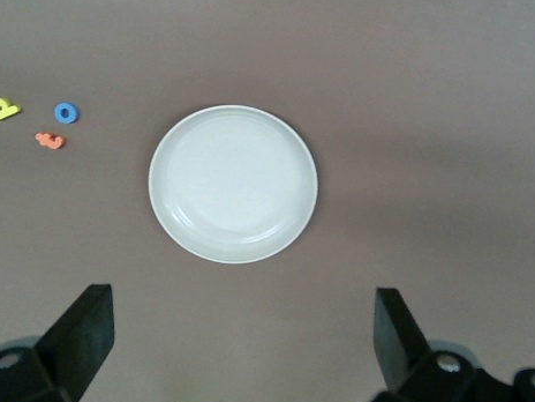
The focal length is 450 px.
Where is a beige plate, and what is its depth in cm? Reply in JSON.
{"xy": [234, 184], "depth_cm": 54.5}
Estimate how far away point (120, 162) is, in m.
0.547
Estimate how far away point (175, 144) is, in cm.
52.7
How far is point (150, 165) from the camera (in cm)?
51.9
